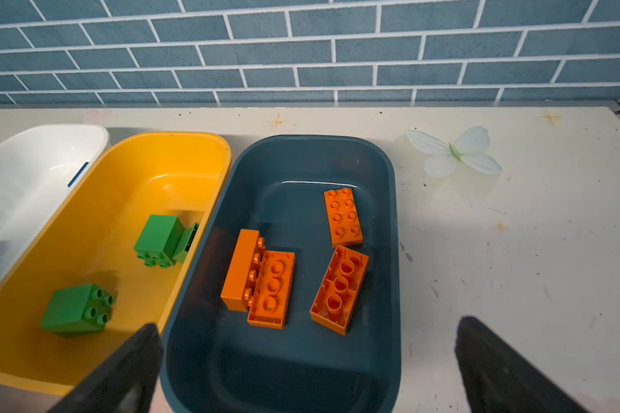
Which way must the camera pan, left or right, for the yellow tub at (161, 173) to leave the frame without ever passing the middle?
right

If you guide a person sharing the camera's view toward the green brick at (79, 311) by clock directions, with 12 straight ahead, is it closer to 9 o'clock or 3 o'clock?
9 o'clock

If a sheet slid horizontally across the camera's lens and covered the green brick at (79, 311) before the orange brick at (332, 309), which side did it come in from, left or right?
left

